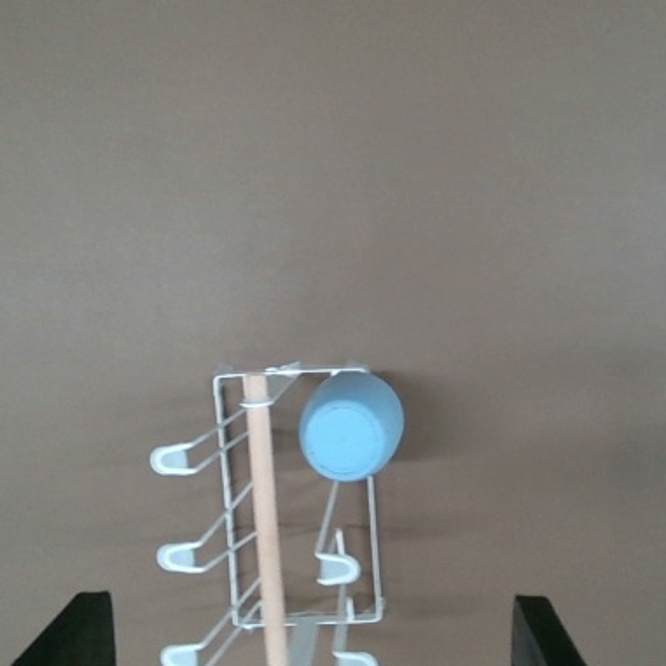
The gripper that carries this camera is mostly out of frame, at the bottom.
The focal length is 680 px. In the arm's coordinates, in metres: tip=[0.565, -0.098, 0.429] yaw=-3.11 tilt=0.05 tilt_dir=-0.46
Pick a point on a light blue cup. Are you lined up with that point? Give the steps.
Light blue cup: at (352, 425)
Where the gripper would land: (357, 449)
Offset right in the picture: about -0.003 m
Offset up in the picture: about 0.015 m
Picture right, in the arm's axes = (cos(yaw), sin(yaw)) = (cos(-3.11), sin(-3.11)) = (-1.000, -0.032)
Picture up, in the arm's axes = (-sin(yaw), cos(yaw)) = (0.032, -1.000)
Move = offset right * picture right + offset up * picture up = -0.003 * (-1.000, -0.032) + 0.015 * (0.032, -1.000) = (0.003, -0.015) m
Target = tip + move = (0.565, -0.098) + (0.003, -0.015) = (0.568, -0.113) m
Distance to move = sqrt(0.003^2 + (-0.015)^2) = 0.015 m
Lined up (within 0.02 m)? 0.015 < 0.02, so yes
